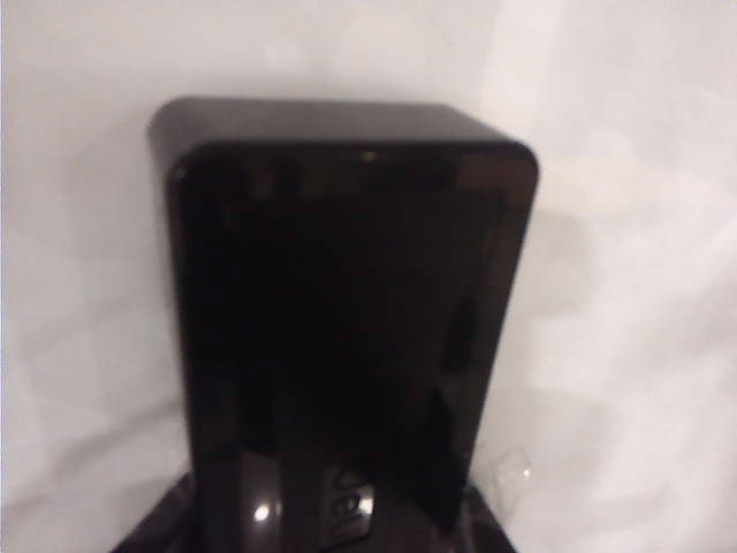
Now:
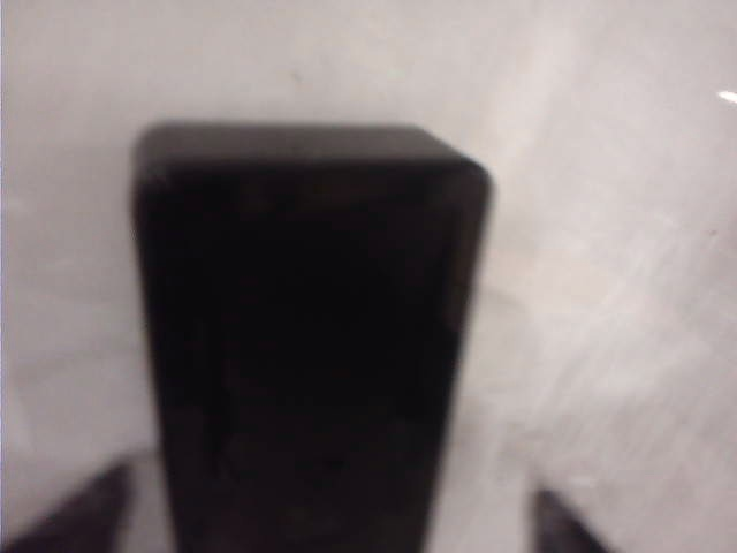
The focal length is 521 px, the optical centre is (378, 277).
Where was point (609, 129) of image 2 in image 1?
out of view
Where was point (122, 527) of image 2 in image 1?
on the gripper
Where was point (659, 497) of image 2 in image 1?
out of view
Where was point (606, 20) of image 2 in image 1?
out of view
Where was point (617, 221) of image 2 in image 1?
out of view
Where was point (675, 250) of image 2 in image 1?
out of view
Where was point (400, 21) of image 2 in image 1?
out of view
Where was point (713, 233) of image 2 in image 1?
out of view
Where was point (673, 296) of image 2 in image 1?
out of view
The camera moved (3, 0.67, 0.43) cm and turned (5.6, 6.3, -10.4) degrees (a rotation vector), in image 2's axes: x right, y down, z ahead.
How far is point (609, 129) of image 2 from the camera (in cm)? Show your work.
Match in image 1: out of view, so can't triangulate
Depth ≈ 11.1 cm
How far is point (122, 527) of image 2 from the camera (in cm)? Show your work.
Match in image 1: it moves with the camera, so can't triangulate
Depth ≈ 8.5 cm
